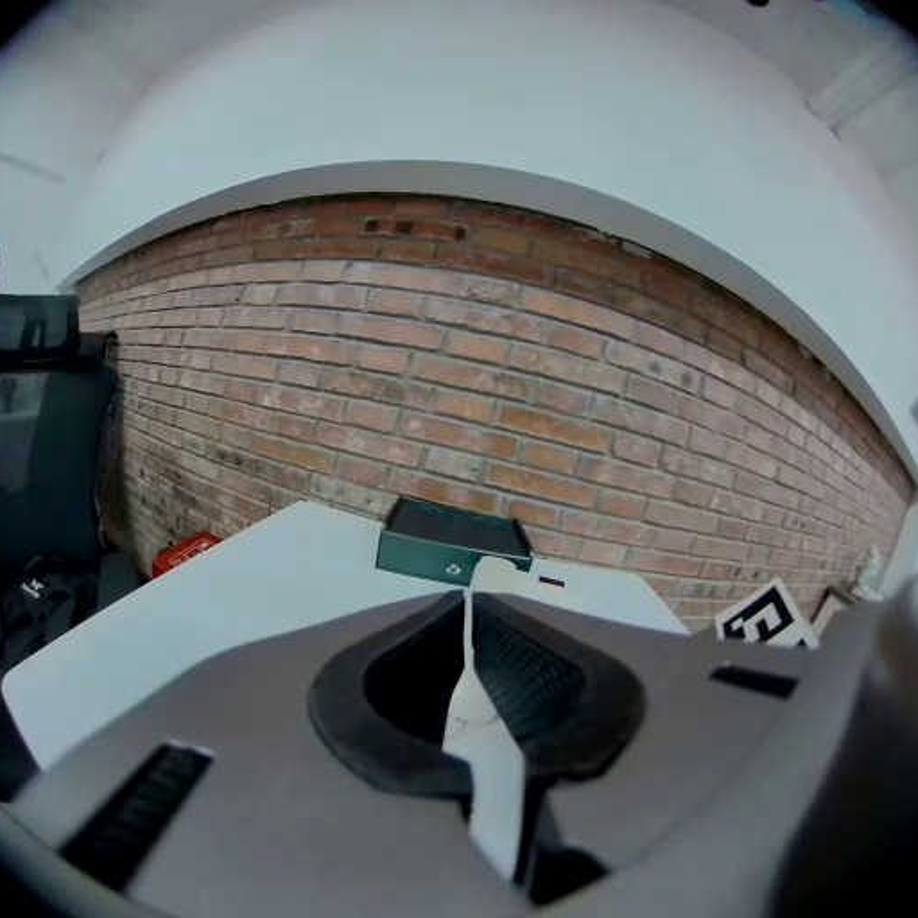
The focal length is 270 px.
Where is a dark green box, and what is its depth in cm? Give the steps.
Location: (429, 540)
Endpoints: (383, 531), (529, 560)
Size in the image = sqrt((529 - 383)^2 + (560 - 531)^2) = 149 px
Physical size: about 23.4 cm
Depth = focal length * physical size / size in the image = 270 * 23.4 / 149 = 42.4 cm
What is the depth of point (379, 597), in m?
0.348
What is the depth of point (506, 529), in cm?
50.9
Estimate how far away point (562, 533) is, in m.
0.550
